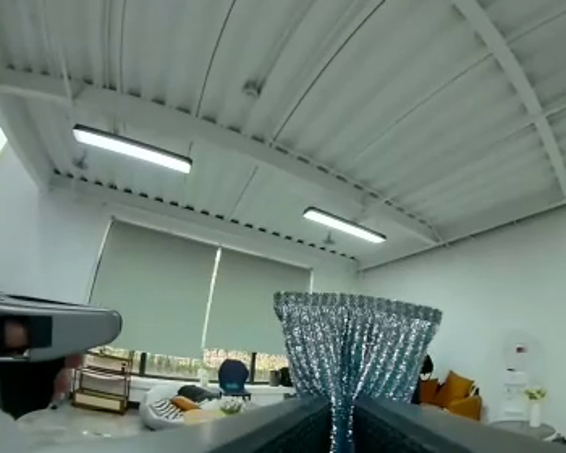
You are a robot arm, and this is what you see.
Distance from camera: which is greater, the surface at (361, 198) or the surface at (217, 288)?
surface at (217, 288)
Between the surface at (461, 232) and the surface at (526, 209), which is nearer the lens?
surface at (526, 209)
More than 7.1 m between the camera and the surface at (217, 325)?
No
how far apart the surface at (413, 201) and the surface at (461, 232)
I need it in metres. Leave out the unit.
0.92
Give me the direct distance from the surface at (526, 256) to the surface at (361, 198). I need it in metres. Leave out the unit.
2.10
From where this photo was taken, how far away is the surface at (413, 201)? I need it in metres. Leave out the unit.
2.66
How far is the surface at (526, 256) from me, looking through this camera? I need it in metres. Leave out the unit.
1.92
